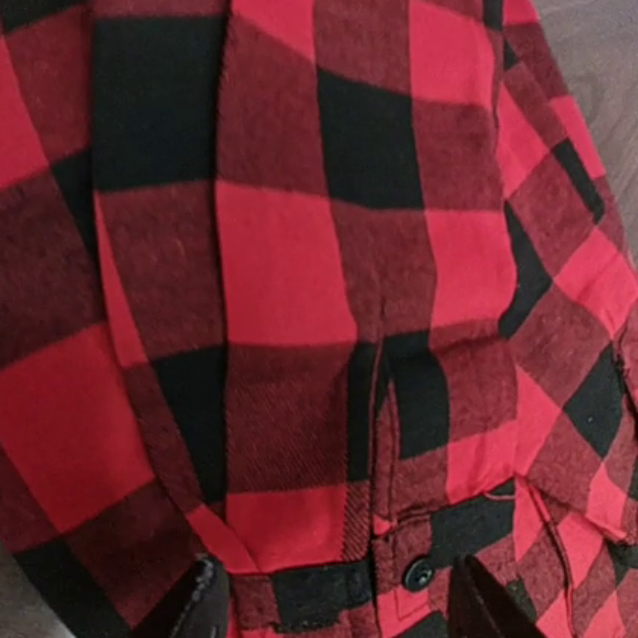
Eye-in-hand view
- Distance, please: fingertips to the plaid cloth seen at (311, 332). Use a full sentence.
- The gap from the gripper tips to the plaid cloth seen at (311, 332) is around 5.8 cm.
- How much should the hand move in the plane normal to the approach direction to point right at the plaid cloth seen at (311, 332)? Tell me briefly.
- Go 0.7 cm to the left and 3.2 cm up.
